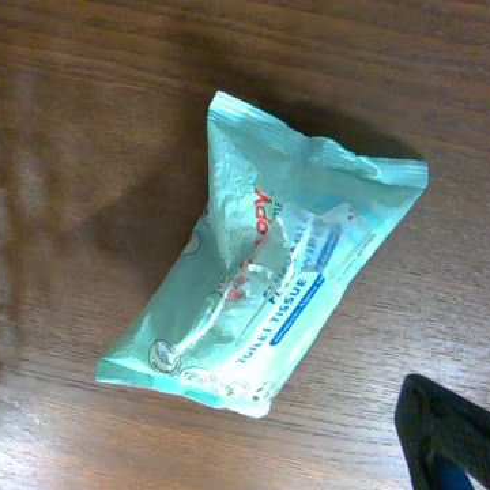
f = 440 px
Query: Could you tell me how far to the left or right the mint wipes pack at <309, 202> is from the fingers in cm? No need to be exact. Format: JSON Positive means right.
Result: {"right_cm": 4}
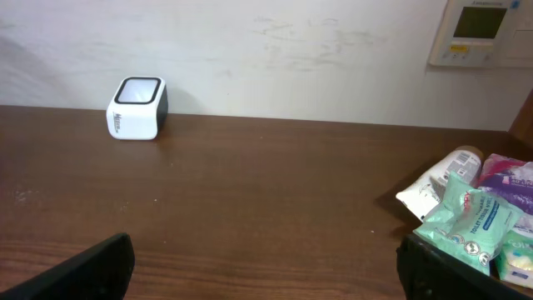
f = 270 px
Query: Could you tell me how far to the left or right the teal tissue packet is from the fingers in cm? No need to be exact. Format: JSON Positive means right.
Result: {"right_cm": 22}
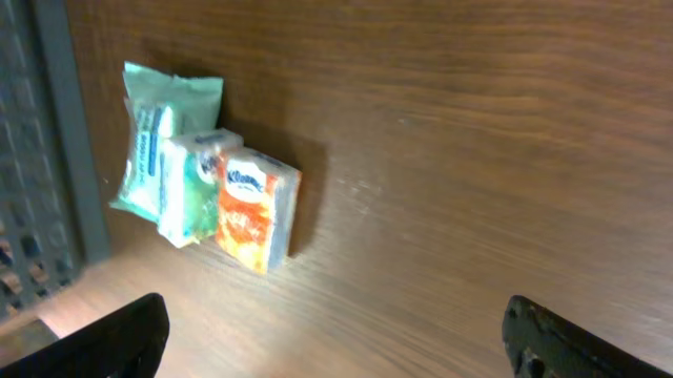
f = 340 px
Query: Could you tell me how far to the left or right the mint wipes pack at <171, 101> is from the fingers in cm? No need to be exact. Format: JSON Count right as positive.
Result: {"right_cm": -11}
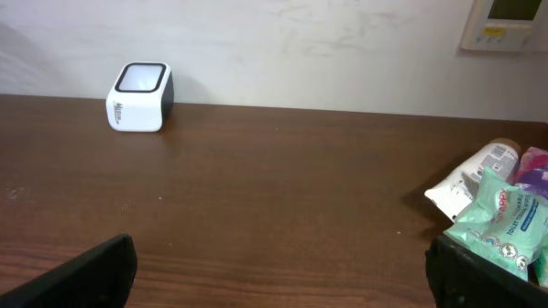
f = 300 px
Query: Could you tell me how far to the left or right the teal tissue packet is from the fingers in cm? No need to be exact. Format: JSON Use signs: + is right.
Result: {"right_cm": 22}
